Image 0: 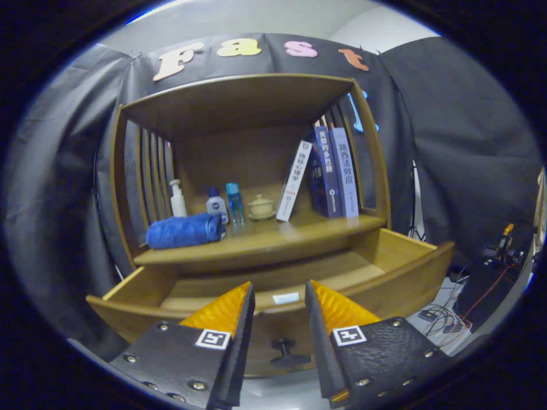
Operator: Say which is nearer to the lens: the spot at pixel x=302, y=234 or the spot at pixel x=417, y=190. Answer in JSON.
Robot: {"result": "spot at pixel x=302, y=234"}
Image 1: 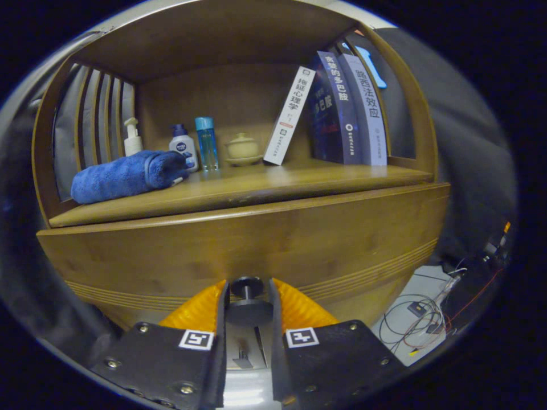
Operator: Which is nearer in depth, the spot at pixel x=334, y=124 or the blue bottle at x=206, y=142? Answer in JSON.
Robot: {"result": "spot at pixel x=334, y=124"}
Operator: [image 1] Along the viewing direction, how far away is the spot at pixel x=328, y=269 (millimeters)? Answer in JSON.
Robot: {"result_mm": 162}
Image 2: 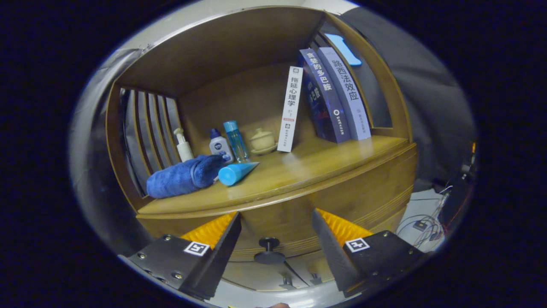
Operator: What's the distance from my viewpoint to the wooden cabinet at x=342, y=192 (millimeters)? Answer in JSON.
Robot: {"result_mm": 143}
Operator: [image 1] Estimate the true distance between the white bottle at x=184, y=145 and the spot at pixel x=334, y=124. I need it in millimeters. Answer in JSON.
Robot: {"result_mm": 318}
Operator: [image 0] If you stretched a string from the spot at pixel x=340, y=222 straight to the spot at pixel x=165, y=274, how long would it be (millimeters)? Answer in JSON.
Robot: {"result_mm": 429}
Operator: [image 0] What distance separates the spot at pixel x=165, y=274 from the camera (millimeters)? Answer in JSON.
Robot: {"result_mm": 360}
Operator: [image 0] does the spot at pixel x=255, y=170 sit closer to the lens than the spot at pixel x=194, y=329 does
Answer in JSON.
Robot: {"result": false}
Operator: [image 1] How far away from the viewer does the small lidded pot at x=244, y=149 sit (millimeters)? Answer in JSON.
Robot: {"result_mm": 365}
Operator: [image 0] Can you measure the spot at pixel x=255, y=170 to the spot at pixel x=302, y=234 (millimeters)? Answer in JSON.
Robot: {"result_mm": 383}
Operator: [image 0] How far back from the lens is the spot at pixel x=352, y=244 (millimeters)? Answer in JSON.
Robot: {"result_mm": 447}
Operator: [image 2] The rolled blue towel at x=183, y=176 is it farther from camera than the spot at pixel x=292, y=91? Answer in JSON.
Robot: {"result": false}
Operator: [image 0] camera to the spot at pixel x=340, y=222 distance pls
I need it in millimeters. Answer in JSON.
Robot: {"result_mm": 388}
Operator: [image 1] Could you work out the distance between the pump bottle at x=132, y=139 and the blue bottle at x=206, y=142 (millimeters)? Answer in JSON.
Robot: {"result_mm": 181}
